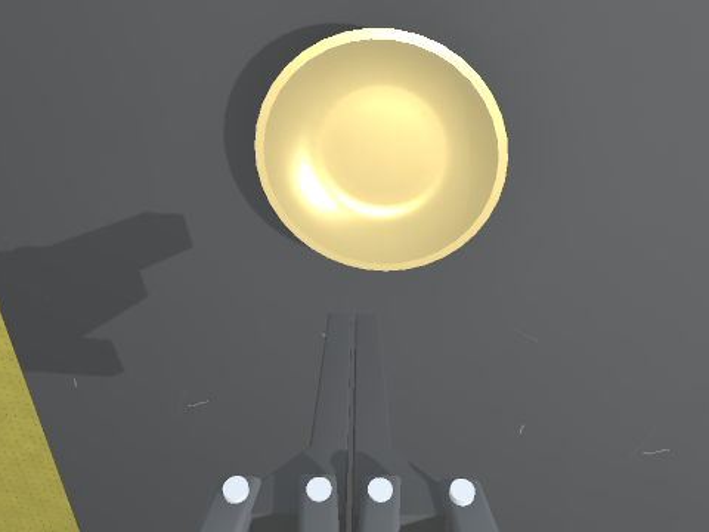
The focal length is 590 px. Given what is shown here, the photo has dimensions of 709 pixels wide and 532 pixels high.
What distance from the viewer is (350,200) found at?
0.223m

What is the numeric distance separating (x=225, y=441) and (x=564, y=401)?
0.556 feet

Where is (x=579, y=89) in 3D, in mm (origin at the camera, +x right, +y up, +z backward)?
(75, 59, -195)

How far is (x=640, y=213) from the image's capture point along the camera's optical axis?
21.4 cm

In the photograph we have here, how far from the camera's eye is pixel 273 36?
0.657ft

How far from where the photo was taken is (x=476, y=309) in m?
0.245

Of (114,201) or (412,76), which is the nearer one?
(412,76)

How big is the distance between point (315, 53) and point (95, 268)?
0.143m

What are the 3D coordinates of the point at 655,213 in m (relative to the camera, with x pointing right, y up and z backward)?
(0.110, 0.019, -0.213)

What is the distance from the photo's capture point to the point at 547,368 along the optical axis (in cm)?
25.6

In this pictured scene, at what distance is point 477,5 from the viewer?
0.611 ft

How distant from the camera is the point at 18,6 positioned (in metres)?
0.207

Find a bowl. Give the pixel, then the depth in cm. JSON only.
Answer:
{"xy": [381, 149], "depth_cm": 21.1}

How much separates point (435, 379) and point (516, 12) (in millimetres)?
155

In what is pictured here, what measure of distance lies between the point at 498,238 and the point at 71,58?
0.169 metres

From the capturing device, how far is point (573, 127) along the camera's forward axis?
20.2 centimetres
